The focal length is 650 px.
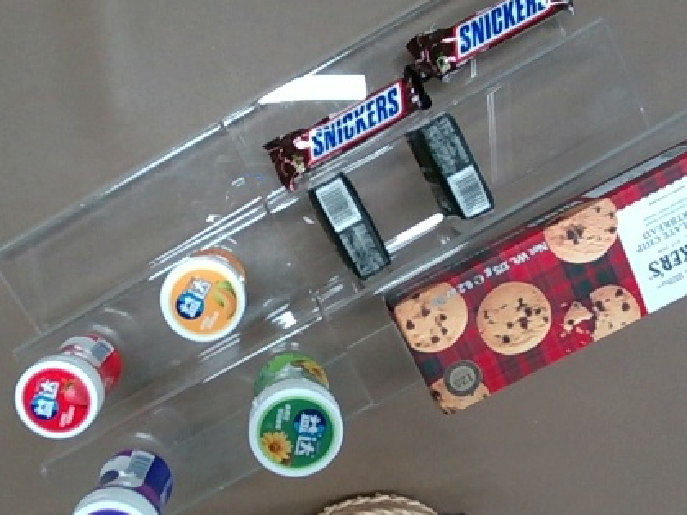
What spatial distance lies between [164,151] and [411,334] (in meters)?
0.28

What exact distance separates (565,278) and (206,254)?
22.9 cm

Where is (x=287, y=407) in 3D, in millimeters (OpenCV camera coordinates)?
(-32, 86, 366)

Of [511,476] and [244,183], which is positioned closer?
[244,183]

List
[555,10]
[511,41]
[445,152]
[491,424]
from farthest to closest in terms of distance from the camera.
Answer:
[491,424] → [511,41] → [555,10] → [445,152]

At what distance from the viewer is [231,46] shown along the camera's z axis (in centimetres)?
55.7

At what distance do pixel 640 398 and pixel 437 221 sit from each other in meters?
0.26

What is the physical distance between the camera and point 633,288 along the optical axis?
1.407ft

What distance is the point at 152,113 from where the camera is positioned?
1.825 ft

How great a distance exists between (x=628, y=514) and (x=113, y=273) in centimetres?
53.6

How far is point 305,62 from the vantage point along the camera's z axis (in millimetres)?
564

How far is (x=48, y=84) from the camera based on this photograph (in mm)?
548

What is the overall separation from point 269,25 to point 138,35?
0.11 m

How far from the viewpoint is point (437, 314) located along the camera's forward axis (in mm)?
425

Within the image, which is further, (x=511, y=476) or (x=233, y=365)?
(x=511, y=476)

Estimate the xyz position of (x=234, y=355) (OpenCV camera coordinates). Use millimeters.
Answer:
(-95, 86, 559)

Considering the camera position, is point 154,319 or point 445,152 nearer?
point 445,152

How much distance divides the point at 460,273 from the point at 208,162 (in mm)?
249

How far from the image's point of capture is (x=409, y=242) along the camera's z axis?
22.98 inches

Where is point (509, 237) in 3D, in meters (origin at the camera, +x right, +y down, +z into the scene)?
(0.110, -0.013, 0.441)

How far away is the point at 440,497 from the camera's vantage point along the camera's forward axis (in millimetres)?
613

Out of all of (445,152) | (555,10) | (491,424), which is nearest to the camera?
(445,152)

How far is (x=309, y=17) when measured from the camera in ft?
1.84
